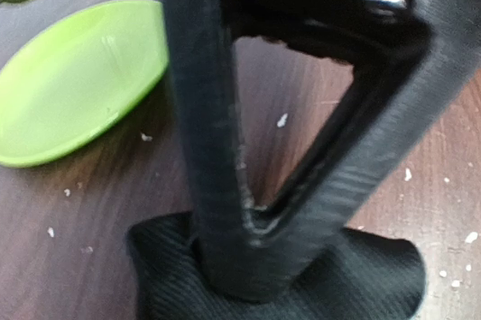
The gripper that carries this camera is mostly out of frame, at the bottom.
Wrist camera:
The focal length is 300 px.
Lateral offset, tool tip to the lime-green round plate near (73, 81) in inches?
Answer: 5.1 in to the left
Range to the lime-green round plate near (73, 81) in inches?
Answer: approximately 6.7 in
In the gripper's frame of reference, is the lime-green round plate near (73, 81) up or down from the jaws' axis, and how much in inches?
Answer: 2.4 in up
